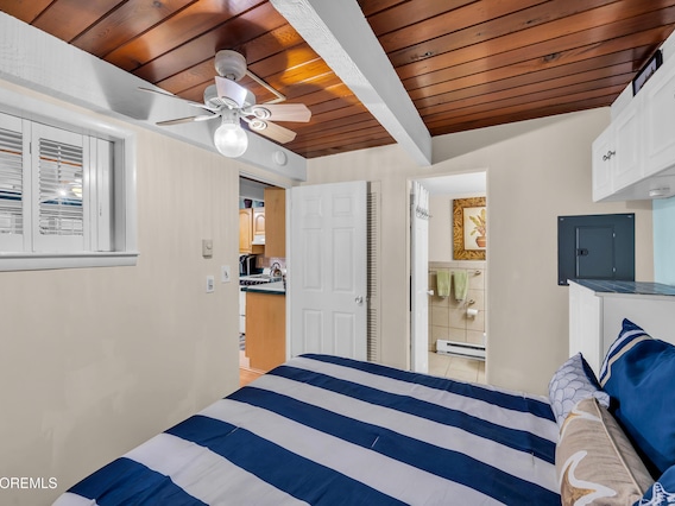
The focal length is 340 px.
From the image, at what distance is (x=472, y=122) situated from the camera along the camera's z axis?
2576mm

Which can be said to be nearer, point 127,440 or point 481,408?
point 481,408

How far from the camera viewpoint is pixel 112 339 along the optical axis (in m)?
1.79

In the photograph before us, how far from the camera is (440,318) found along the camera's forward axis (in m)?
4.51

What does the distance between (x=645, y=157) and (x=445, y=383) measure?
4.26 ft

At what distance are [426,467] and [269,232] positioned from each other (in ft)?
9.67

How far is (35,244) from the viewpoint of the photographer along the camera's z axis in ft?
5.04

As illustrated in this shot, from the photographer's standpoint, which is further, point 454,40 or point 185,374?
point 185,374

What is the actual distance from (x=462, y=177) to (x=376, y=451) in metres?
2.82

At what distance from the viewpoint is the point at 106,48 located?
5.01 feet

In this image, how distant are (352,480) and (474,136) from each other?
8.39ft

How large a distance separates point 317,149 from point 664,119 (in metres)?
2.35

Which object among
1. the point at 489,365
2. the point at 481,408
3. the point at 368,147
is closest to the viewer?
the point at 481,408

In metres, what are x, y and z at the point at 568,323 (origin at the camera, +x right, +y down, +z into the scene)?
(1.60, 0.49, 2.45)

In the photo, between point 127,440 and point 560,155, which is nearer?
point 127,440

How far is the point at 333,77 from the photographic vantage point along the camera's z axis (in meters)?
1.82

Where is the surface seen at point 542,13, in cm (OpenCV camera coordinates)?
(81, -95, 138)

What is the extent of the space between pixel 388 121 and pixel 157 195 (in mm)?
1450

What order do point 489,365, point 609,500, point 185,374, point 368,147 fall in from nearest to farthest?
point 609,500 < point 185,374 < point 489,365 < point 368,147

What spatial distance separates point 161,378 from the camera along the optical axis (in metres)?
2.06

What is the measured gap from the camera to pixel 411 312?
119 inches

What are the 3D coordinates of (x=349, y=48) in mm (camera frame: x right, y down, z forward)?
(43, -748, 1240)

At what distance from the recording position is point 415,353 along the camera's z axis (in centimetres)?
302
